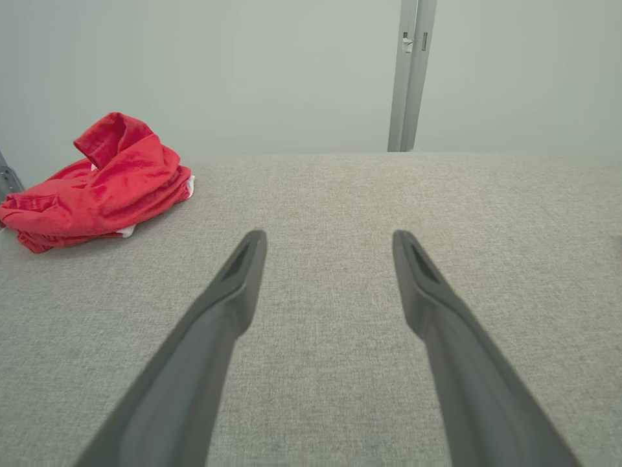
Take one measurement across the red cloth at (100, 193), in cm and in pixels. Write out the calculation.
Physical size ~ 14.7 cm
Opposite edges: (32, 251), (161, 143)
Size in pixels = sqrt((161 - 32)**2 + (251 - 143)**2) = 168 px
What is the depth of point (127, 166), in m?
0.292
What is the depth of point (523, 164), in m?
0.398
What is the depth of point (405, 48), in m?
0.620
